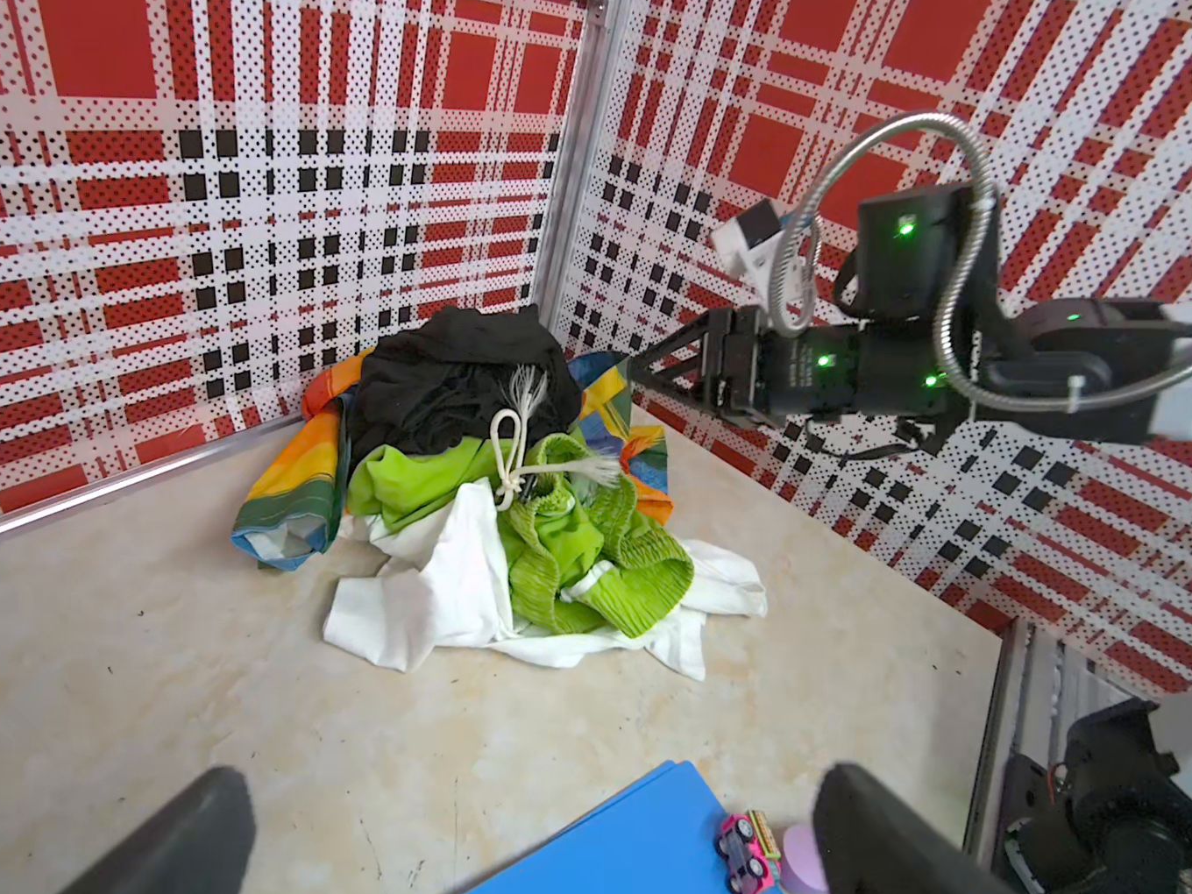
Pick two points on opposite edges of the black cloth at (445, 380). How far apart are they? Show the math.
Physical span ~ 20.3 cm
Opposite edges: (355, 393), (567, 363)
Span in the image = sqrt((567 - 355)**2 + (393 - 363)**2) = 214 px
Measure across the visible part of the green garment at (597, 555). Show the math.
Physical span ~ 16.7 cm
Opposite edges: (508, 556), (687, 554)
Span in the image = sqrt((687 - 508)**2 + (556 - 554)**2) = 179 px
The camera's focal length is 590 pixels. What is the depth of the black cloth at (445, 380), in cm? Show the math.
Depth = focal length * physical span / span in the image = 590 * 20.3 / 214 = 56.0 cm
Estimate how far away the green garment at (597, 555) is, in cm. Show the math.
Depth = focal length * physical span / span in the image = 590 * 16.7 / 179 = 55.0 cm
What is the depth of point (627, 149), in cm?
80.1
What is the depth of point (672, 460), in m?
0.78
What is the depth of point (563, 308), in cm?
96.3
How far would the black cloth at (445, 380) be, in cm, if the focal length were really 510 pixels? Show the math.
Depth = focal length * physical span / span in the image = 510 * 20.3 / 214 = 48.4 cm
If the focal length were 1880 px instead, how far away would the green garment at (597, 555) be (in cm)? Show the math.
Depth = focal length * physical span / span in the image = 1880 * 16.7 / 179 = 175.4 cm
